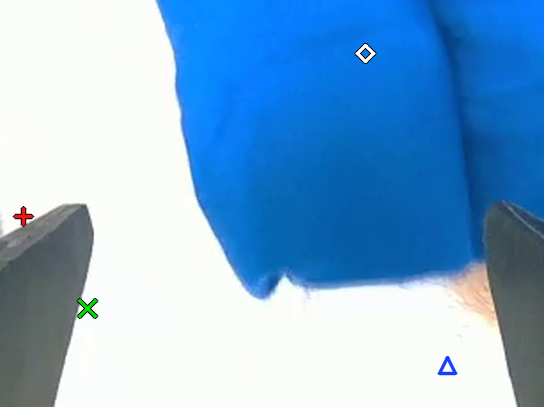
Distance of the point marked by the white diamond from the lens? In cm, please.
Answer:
19.3
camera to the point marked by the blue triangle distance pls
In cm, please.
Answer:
22.4
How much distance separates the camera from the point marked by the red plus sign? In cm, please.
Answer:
32.9
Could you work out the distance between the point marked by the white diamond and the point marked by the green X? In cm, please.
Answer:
18.5
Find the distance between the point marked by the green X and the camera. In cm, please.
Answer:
31.5
